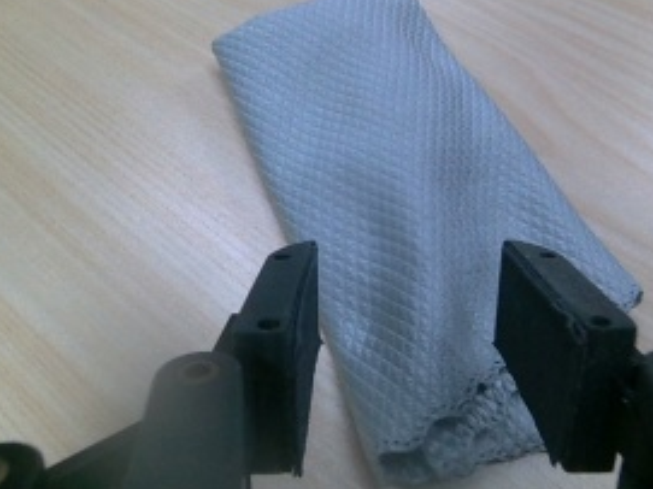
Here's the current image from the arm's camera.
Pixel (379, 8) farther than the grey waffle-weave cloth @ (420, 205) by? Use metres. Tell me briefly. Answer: About 0.036 m.
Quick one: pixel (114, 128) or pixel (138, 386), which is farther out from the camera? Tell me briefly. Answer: Pixel (114, 128), by depth.
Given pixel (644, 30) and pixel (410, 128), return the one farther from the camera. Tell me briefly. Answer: Pixel (644, 30) is the more distant one.
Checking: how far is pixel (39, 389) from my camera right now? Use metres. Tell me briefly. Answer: Around 0.124 m.
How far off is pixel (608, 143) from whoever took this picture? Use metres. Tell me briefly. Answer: Roughly 0.159 m.
